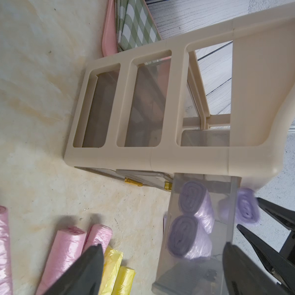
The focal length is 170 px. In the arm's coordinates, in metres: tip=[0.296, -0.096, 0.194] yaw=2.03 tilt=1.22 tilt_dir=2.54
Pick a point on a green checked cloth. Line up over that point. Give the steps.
Green checked cloth: at (136, 23)
Spot straight below the gripper: (7, 214)
Error right in the picture: about 0.225 m
Error up in the picture: about 0.326 m
Picture right, in the arm's axes = (cos(yaw), sin(yaw)) = (cos(2.03), sin(2.03)) = (-0.443, 0.896)
Picture up, in the arm's axes = (-sin(yaw), cos(yaw)) = (-0.896, -0.443)
Move = error right * picture right + error up * picture up = 0.225 * (-0.443, 0.896) + 0.326 * (-0.896, -0.443) = (-0.392, 0.057) m
New position = tip + move = (0.296, -0.096) + (-0.392, 0.057) = (-0.096, -0.039) m
Length of the move = sqrt((-0.392)^2 + 0.057^2) = 0.396 m
Lined up before the move (within 0.02 m)? 0.396 >= 0.02, so no
